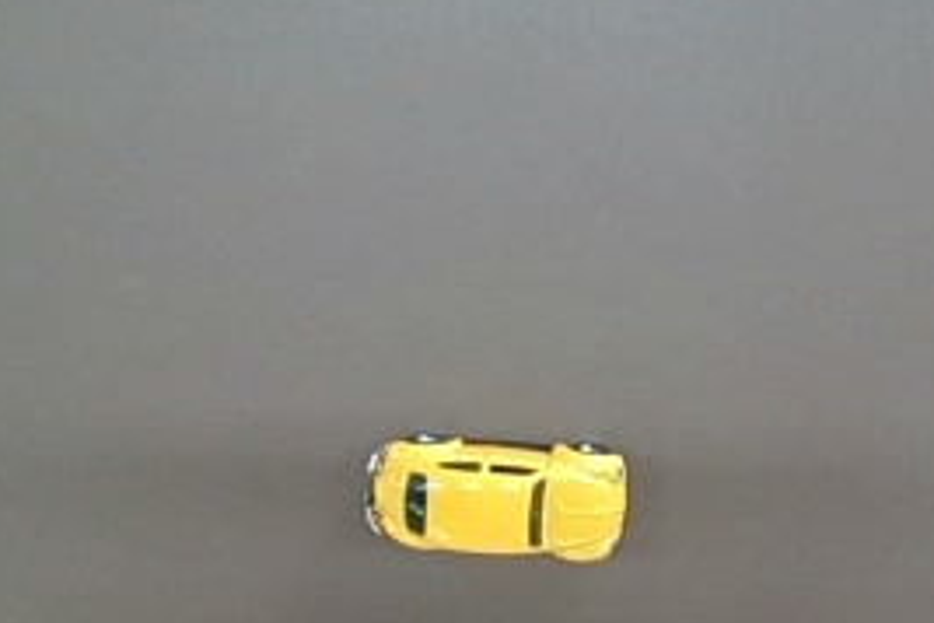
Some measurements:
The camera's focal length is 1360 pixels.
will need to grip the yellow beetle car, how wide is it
4.5 centimeters
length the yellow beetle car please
10.8 centimeters
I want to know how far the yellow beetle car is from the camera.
55.5 centimeters
